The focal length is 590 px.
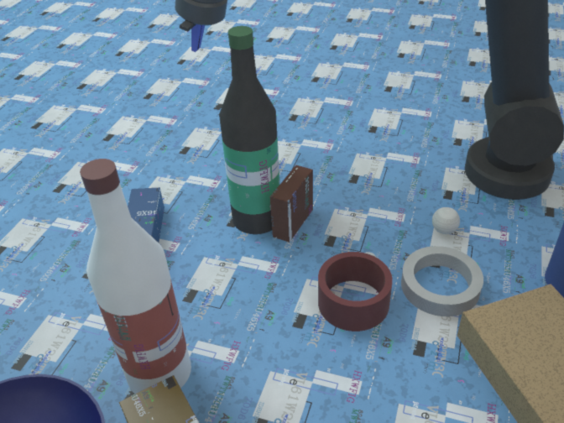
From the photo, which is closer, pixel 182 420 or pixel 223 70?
pixel 182 420

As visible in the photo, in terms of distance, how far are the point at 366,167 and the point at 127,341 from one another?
53.2cm

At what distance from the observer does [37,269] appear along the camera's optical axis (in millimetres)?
850

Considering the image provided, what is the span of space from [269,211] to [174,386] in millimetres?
324

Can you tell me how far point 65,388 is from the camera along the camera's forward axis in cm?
66.0

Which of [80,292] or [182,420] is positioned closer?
[182,420]

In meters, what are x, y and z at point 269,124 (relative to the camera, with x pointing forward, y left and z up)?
(0.777, 0.016, 0.114)

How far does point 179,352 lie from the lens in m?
0.66

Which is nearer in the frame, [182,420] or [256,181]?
[182,420]

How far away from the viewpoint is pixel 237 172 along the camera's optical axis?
32.17 inches

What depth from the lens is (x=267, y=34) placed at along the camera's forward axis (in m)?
1.41

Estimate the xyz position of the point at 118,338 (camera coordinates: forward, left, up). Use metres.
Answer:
(0.618, 0.168, -0.131)

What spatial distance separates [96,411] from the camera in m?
0.63

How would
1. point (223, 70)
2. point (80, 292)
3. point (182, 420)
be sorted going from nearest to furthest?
point (182, 420) < point (80, 292) < point (223, 70)

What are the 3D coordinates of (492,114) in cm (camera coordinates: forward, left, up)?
(87.7, -31.4, 14.5)

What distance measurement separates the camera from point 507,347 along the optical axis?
26.01 inches

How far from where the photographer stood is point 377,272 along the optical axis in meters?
0.77

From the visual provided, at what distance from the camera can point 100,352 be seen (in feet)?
2.42

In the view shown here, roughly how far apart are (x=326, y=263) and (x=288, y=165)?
28.8 centimetres

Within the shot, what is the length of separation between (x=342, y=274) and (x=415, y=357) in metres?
0.15

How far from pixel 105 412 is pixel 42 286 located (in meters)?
0.23

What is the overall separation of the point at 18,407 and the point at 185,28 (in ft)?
1.75

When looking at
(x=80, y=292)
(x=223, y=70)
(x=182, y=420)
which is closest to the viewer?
(x=182, y=420)
